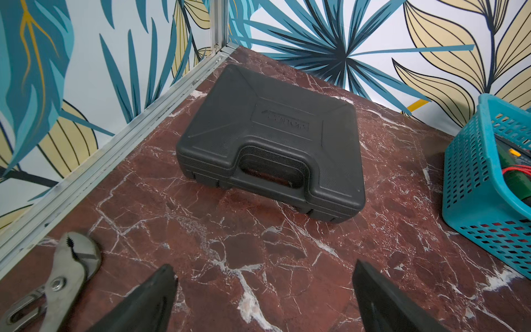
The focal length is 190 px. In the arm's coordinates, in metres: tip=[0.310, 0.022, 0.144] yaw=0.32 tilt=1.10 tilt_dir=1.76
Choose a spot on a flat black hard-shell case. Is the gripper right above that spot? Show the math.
Flat black hard-shell case: at (270, 143)
Going straight down, the gripper lands at: (235, 289)
Error right in the picture: about 0.023 m
Error up in the picture: about 0.141 m
Picture right, in the arm's axes = (cos(yaw), sin(yaw)) = (cos(0.32), sin(0.32)) = (0.949, 0.315)
Picture up, in the arm's axes = (-sin(yaw), cos(yaw)) = (-0.315, 0.949)
Move = error right * picture right + error up * picture up = 0.023 * (0.949, 0.315) + 0.141 * (-0.315, 0.949) = (-0.023, 0.141) m
Goal = tip + move = (0.310, 0.022) + (-0.023, 0.141) = (0.287, 0.163) m
Length of the move = sqrt((-0.023)^2 + 0.141^2) = 0.143 m
Lined up (within 0.02 m)? 0.143 >= 0.02, so no
